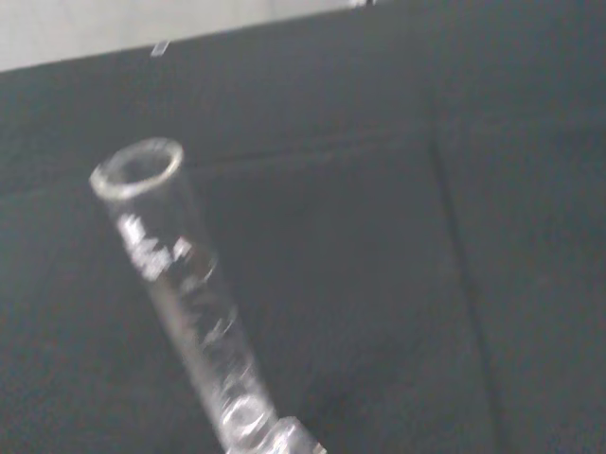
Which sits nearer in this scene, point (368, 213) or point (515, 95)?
point (368, 213)

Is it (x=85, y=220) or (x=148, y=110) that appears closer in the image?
(x=85, y=220)

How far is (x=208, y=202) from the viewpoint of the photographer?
51.6cm

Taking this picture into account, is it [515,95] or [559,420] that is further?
[515,95]

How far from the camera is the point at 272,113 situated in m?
0.616

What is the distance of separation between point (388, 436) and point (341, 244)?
16.0cm

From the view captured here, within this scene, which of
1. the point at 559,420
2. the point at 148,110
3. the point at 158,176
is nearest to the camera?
the point at 158,176

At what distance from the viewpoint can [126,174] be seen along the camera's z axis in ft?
0.631

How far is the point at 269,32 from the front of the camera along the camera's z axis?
78.8cm

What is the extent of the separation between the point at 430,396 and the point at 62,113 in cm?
58.6

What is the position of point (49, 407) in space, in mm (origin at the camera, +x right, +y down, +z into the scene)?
(-165, 116, 376)

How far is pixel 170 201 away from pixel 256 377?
105 mm

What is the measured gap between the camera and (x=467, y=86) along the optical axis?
580mm

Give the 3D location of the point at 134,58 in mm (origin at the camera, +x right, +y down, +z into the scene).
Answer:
(-238, -237, 812)

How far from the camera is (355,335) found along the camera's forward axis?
0.373 m

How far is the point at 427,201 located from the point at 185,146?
0.270m

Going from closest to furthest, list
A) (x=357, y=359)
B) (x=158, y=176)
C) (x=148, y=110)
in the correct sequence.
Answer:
(x=158, y=176) < (x=357, y=359) < (x=148, y=110)

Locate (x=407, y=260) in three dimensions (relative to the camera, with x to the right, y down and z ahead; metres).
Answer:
(0.073, 0.023, 0.414)

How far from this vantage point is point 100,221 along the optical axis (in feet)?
1.721

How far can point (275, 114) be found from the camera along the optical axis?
615 mm

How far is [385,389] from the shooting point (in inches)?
13.37

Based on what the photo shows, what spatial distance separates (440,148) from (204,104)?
29.0 cm

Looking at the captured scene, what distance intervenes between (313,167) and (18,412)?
0.982ft
